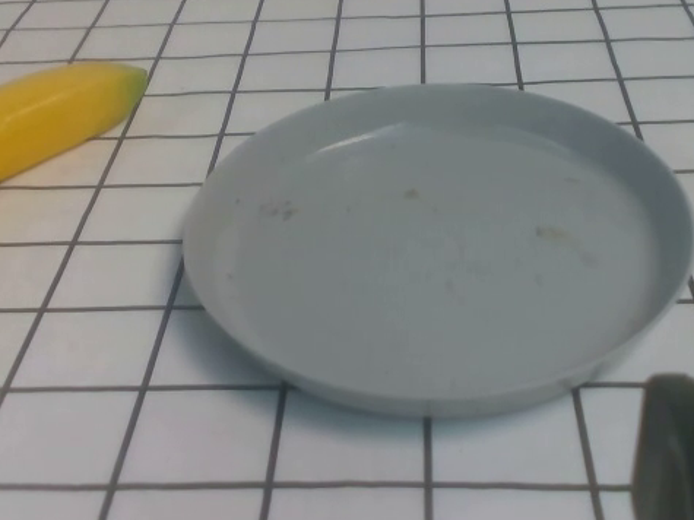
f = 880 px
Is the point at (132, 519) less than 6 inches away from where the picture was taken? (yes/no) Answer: No
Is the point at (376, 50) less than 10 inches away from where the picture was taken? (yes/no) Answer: No
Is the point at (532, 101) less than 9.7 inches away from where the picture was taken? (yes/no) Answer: No
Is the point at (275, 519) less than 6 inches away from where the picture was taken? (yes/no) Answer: No
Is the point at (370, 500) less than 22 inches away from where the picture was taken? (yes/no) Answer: Yes
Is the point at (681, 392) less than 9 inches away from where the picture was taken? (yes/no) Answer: Yes
